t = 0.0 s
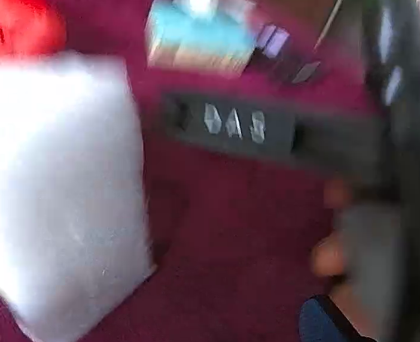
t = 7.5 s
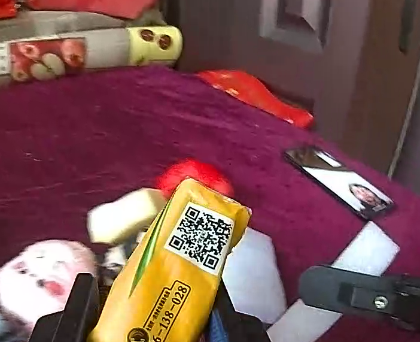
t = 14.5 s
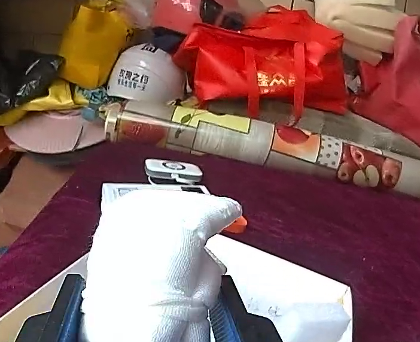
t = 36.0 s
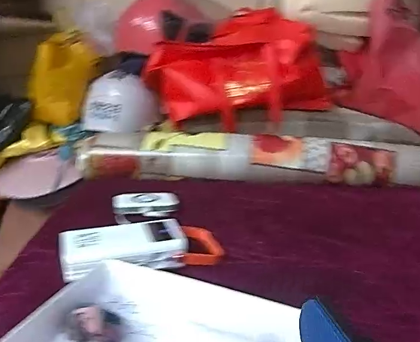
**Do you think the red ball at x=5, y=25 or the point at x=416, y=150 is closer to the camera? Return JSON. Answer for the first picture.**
{"value": "point at x=416, y=150"}

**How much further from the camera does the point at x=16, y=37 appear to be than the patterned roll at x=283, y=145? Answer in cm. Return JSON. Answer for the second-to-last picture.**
{"value_cm": 26.7}

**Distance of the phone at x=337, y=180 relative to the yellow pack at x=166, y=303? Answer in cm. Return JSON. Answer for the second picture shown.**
{"value_cm": 40.3}

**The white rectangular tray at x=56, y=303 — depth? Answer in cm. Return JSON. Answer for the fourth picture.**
{"value_cm": 30.6}

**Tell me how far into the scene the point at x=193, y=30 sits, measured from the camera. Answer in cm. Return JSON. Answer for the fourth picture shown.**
{"value_cm": 87.2}

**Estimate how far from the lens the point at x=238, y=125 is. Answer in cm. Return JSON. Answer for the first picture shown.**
{"value_cm": 11.6}

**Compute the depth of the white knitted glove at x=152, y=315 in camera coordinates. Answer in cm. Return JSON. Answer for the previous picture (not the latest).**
{"value_cm": 8.6}

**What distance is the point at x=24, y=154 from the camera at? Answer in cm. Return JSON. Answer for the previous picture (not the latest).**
{"value_cm": 91.1}

